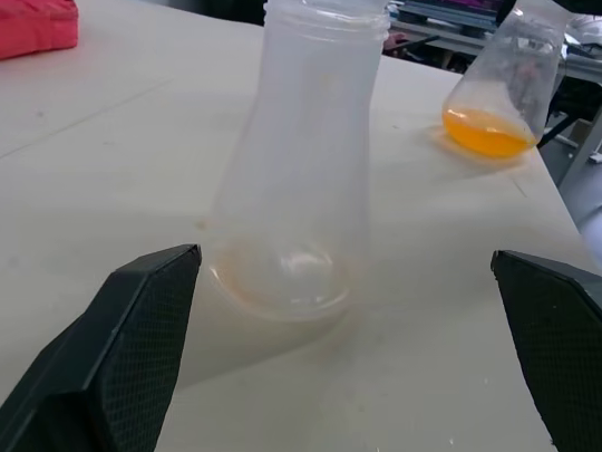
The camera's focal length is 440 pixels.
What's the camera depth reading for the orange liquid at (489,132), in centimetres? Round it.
41 cm

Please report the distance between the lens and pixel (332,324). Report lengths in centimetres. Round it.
20 cm

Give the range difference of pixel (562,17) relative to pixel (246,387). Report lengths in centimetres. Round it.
18 cm

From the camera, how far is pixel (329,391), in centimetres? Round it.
17 cm

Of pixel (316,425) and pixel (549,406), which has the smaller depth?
pixel (549,406)

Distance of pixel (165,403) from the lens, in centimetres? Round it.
8 cm

